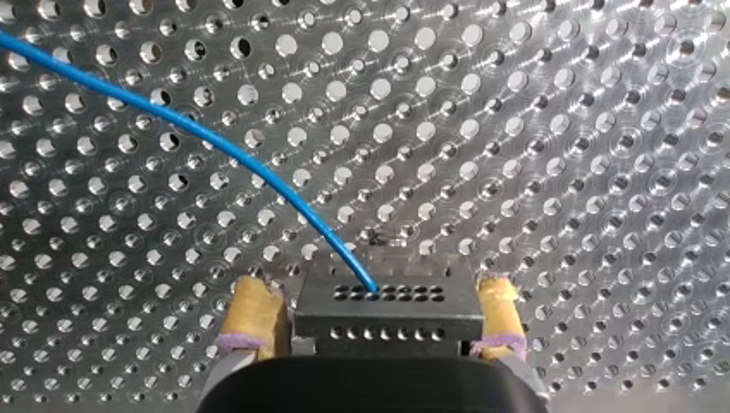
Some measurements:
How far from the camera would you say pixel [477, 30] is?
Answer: It's about 22.4 centimeters away.
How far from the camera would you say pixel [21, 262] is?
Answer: It's about 27.4 centimeters away.
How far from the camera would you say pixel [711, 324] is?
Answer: It's about 27.9 centimeters away.
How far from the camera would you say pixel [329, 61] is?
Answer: It's about 23.0 centimeters away.
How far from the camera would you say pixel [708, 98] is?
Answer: It's about 23.3 centimeters away.
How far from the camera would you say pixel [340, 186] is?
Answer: It's about 25.3 centimeters away.
